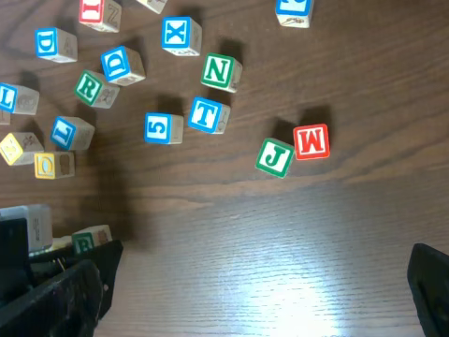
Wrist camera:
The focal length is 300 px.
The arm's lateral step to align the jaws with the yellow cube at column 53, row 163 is 224 mm to the left.
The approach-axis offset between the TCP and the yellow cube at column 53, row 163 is 248 mm.
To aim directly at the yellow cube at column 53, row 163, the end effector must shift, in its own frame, down.
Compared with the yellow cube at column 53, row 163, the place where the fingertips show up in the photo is lower.
